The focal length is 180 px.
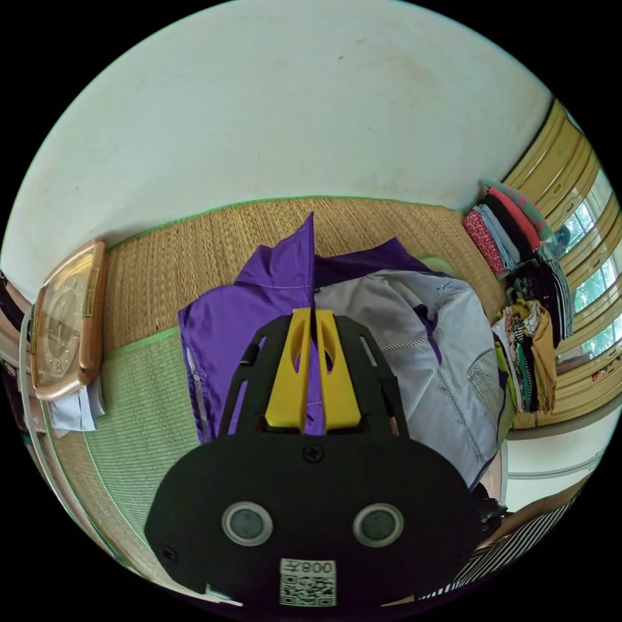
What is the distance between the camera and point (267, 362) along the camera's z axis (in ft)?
0.27

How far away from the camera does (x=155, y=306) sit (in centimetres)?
27.9

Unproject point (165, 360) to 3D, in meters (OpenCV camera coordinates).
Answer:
(-0.262, 0.076, 0.253)

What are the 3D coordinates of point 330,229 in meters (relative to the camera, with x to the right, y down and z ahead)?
(0.039, -0.226, 0.440)

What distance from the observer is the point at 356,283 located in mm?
352

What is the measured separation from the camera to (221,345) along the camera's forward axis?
0.891 ft

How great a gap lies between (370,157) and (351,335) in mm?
563

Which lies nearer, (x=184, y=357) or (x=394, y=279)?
(x=184, y=357)

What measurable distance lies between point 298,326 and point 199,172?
0.43 metres

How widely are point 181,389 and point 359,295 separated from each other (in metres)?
0.36

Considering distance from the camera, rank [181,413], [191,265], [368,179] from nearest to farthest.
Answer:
[181,413] → [191,265] → [368,179]

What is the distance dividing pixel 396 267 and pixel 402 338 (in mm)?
190

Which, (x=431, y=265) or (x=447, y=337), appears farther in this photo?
(x=431, y=265)

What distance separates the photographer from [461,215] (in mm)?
774

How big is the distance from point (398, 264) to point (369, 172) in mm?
316

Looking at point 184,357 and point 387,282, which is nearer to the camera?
point 184,357

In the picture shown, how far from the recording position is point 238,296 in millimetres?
286

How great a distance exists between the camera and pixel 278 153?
31.5cm

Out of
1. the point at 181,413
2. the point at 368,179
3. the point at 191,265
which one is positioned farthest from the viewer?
the point at 368,179

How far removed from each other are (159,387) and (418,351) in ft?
1.54

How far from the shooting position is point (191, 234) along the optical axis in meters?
0.35

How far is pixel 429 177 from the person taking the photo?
20.00 inches

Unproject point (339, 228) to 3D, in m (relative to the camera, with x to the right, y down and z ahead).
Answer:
(0.066, -0.234, 0.449)
